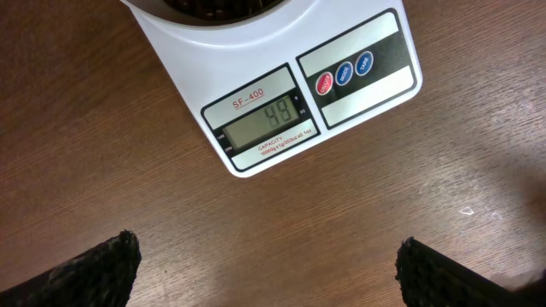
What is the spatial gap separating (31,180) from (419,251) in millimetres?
289

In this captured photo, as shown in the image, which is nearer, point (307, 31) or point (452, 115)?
point (307, 31)

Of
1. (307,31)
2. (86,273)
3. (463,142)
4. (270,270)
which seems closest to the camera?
(86,273)

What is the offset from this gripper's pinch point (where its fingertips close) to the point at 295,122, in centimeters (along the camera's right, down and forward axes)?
(1.6, -5.6, 10.2)

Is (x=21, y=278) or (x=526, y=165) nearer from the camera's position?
(x=526, y=165)

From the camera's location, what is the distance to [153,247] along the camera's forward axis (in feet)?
0.810

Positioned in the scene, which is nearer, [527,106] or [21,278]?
[527,106]

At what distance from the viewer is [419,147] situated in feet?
0.716

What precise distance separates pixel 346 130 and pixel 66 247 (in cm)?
26.7

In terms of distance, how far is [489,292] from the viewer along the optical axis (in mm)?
62

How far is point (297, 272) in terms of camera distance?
0.825ft

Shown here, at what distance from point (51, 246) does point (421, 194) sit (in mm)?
329

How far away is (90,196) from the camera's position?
0.769ft

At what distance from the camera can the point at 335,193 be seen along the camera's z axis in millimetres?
230

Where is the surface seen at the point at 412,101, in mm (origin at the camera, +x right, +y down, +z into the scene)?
(105, -40, 209)

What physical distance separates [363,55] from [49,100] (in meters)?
0.237

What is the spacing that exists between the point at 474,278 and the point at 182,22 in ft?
0.458

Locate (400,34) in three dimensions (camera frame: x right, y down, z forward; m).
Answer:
(0.082, -0.077, 0.177)

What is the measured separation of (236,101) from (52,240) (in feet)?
0.709

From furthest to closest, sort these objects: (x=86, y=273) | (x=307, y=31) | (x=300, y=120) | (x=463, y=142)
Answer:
(x=463, y=142) > (x=300, y=120) > (x=307, y=31) > (x=86, y=273)

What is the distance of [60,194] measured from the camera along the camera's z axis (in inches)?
9.22

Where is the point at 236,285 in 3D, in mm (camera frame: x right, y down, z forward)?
(-34, 122, 256)

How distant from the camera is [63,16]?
0.644ft

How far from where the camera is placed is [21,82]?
0.209m

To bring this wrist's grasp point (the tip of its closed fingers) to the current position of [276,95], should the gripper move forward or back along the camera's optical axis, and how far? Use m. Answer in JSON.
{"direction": "forward", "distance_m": 0.094}

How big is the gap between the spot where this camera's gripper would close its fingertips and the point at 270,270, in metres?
0.172

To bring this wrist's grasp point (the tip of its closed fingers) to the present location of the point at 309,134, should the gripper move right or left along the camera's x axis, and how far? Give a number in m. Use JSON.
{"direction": "right", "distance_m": 0.027}
